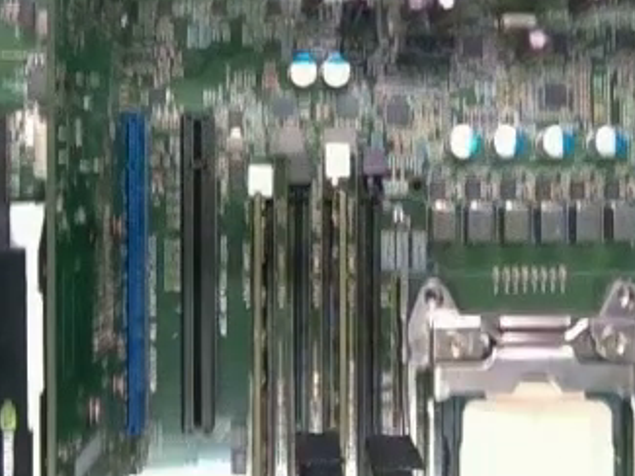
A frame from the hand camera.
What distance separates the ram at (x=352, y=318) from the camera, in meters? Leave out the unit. 0.227
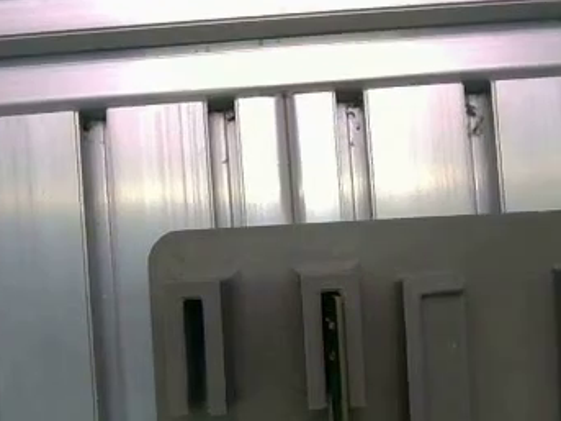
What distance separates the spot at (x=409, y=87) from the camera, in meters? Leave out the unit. 0.202
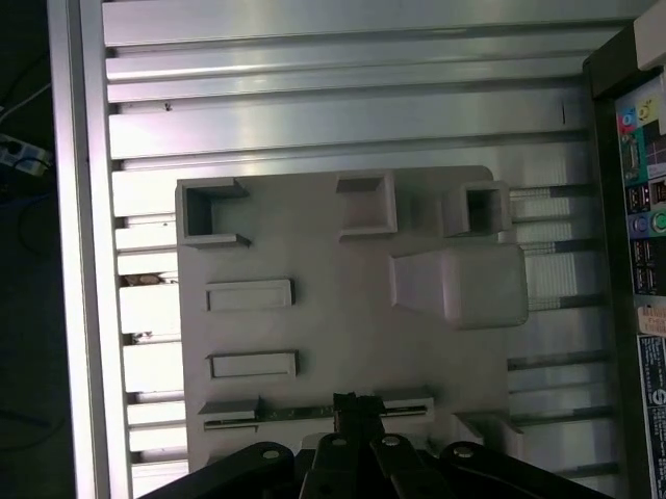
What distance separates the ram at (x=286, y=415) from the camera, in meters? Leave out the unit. 0.266
